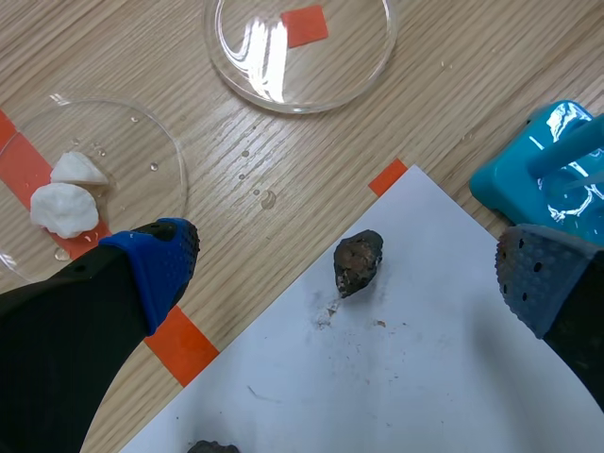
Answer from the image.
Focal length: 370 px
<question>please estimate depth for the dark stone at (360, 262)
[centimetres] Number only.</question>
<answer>14.0</answer>
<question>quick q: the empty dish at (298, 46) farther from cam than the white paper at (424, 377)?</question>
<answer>yes</answer>
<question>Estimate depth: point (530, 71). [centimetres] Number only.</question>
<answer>17.8</answer>
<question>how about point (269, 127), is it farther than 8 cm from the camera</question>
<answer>yes</answer>
